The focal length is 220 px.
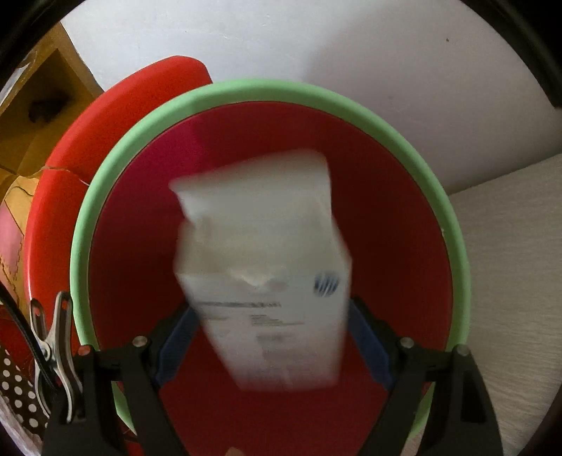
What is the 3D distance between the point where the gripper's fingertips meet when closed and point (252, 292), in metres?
0.039

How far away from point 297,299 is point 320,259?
2.1cm

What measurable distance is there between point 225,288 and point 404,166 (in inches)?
4.87

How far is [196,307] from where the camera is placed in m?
0.098

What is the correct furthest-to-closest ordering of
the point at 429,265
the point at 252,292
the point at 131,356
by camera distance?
the point at 429,265, the point at 252,292, the point at 131,356

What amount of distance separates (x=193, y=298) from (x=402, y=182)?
0.137 m

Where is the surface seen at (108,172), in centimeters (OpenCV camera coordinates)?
(-9.7, -4.0, 9.6)

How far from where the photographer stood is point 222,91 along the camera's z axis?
0.334ft

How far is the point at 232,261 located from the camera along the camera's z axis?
0.097 meters

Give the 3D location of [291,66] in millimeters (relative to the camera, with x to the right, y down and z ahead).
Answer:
(24, -220, 209)

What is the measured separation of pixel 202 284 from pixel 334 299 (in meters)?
0.062

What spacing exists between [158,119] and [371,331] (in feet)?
0.514

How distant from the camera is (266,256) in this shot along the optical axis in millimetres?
98

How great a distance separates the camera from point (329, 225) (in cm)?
10.4

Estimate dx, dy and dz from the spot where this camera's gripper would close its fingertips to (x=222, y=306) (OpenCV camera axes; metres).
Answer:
(-0.023, -0.003, -0.034)

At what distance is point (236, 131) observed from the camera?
0.404 ft

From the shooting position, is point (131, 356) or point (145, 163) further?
point (145, 163)

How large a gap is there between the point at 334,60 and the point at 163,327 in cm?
29.5

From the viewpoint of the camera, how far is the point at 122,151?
9.6 centimetres

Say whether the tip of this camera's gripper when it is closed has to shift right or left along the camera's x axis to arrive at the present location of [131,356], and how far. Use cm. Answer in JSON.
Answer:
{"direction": "left", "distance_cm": 5.4}

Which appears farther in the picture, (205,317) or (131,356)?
(205,317)

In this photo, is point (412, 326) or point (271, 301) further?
point (412, 326)

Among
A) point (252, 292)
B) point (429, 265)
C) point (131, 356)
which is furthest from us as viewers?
point (429, 265)

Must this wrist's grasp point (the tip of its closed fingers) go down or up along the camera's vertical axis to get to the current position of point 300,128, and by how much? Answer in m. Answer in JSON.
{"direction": "up", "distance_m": 0.105}

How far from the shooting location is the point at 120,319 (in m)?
0.116

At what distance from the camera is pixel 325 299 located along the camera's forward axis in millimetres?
96

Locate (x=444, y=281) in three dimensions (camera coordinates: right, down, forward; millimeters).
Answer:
(110, 27, 104)
